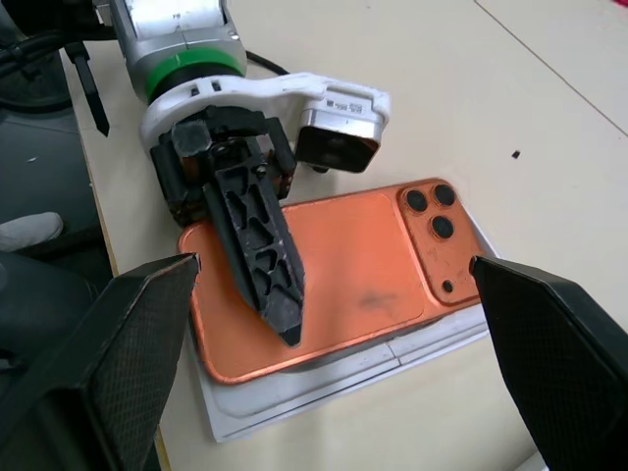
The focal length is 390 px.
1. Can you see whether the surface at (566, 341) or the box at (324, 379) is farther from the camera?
box at (324, 379)
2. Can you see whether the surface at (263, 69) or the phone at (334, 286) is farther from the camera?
surface at (263, 69)
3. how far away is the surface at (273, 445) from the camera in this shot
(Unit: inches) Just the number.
7.0
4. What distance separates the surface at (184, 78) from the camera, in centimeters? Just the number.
17.2
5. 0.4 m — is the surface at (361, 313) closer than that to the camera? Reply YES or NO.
YES.
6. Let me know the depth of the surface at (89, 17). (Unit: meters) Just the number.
0.199
